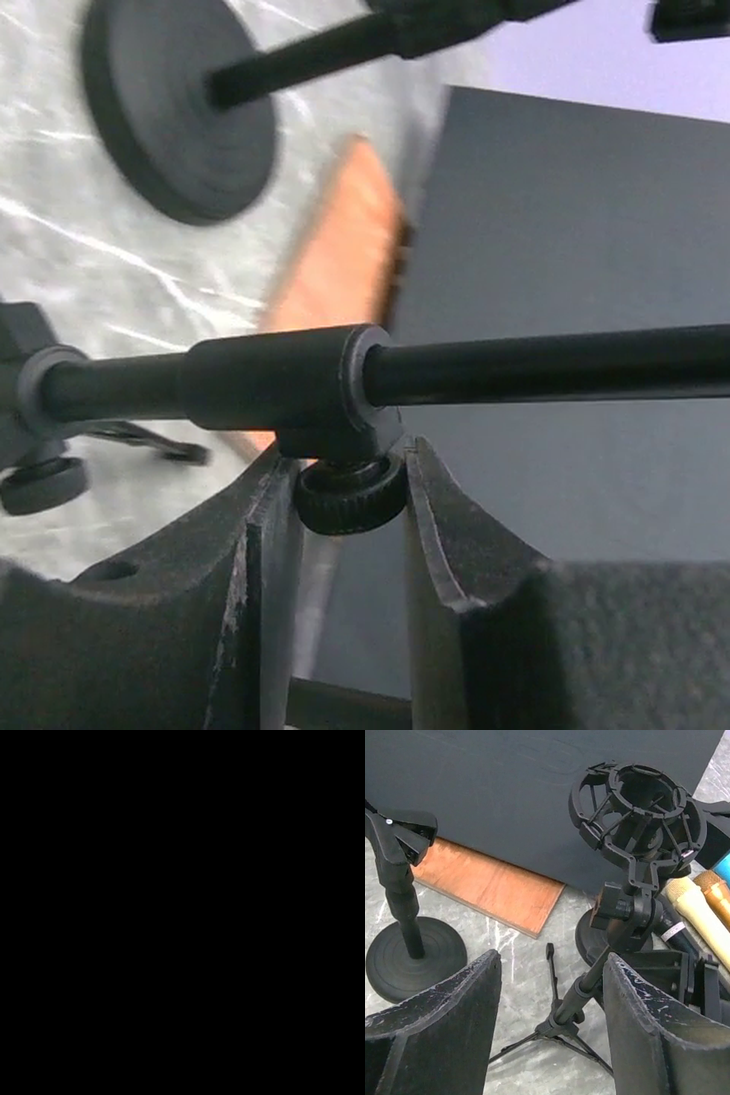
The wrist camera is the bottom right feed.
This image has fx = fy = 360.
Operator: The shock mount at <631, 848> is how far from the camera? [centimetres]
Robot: It's roughly 22.3 cm from the lens.
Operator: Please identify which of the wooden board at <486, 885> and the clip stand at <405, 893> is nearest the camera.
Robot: The clip stand is closer to the camera.
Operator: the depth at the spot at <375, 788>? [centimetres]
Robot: Maybe 47.7 cm.
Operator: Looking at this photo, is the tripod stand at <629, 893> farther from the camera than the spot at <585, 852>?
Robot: No.
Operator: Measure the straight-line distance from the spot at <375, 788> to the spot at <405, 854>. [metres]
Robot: Close to 0.302 m.
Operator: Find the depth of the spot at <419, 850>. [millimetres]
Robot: Around 245 mm.
